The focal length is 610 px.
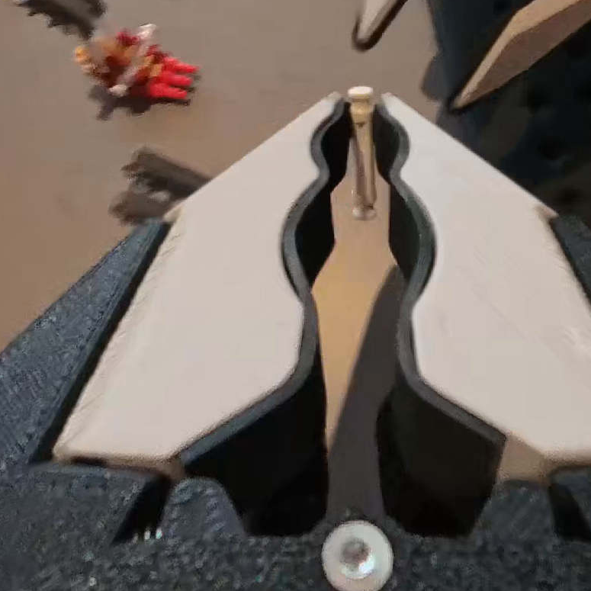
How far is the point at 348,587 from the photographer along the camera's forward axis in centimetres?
5.7

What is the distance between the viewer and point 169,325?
0.271 ft

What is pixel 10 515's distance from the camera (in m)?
0.07

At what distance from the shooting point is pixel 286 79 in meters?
0.26

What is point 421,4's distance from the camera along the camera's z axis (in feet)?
0.84
